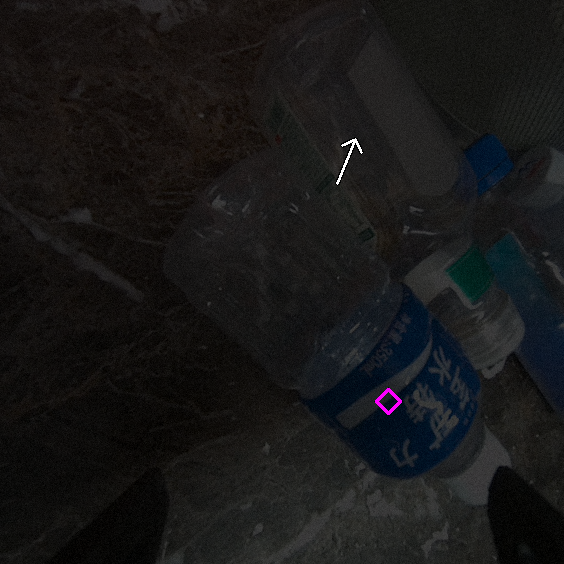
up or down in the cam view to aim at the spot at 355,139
Up
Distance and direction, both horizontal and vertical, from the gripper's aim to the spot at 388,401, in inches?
0.9 inches to the right, then 0.1 inches up
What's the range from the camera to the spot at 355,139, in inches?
About 5.7 inches
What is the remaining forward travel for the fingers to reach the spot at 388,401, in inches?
About 1.1 inches
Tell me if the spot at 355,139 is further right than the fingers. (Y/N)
Y
